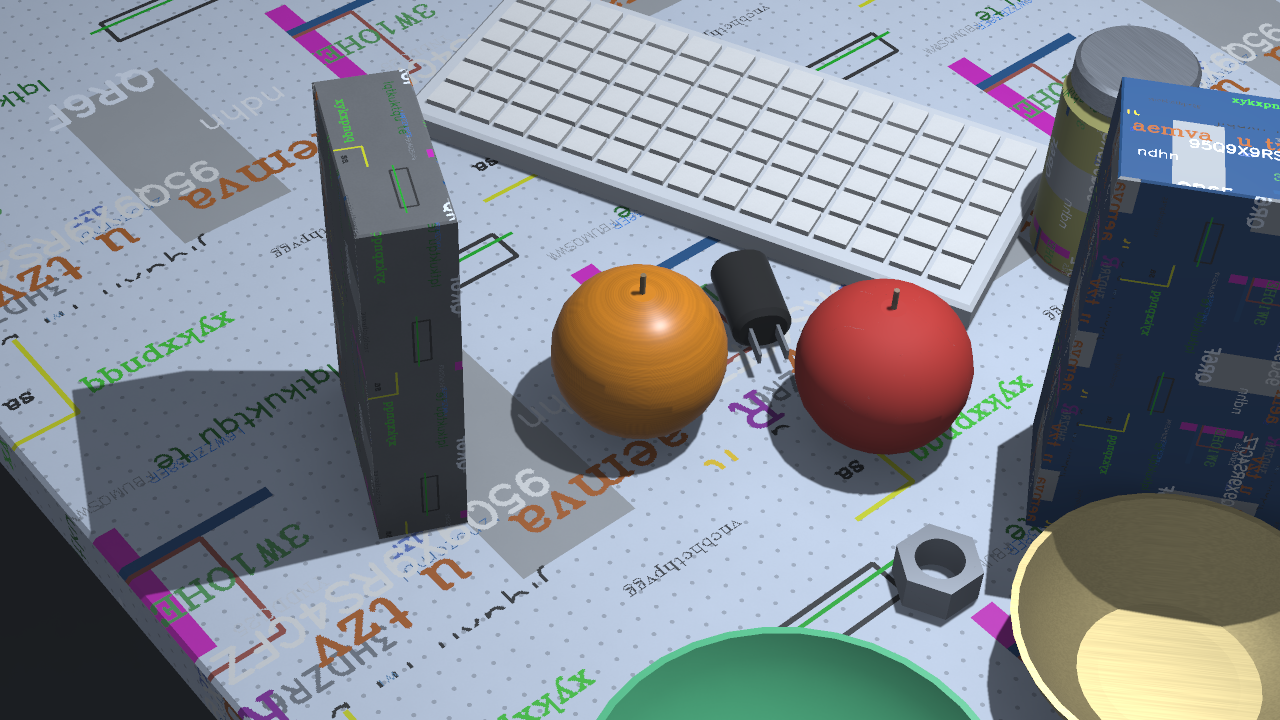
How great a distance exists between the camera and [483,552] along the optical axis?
0.865 m

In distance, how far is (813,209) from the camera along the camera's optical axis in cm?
99.6

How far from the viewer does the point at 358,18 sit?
1.113m

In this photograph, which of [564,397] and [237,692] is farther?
[564,397]

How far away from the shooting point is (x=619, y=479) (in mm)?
896

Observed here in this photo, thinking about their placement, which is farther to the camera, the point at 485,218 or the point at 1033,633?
the point at 485,218

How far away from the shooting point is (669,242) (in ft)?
3.284

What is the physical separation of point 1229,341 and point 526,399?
1.002 ft

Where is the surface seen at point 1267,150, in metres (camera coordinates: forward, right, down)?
(0.760, 0.228, -0.076)

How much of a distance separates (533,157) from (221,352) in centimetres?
18.5

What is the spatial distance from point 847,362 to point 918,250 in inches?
5.15

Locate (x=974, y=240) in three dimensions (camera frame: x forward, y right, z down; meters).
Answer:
(0.985, 0.157, -0.056)

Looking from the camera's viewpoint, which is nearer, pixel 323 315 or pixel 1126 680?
pixel 1126 680

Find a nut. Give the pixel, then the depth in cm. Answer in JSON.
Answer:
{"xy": [942, 554], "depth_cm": 86.4}

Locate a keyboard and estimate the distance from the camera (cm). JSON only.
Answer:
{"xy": [739, 145], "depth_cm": 103.1}

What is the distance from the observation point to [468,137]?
3.388 ft

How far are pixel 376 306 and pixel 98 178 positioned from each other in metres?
0.303

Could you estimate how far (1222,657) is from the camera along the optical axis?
2.748ft

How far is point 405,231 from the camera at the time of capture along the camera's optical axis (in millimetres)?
750
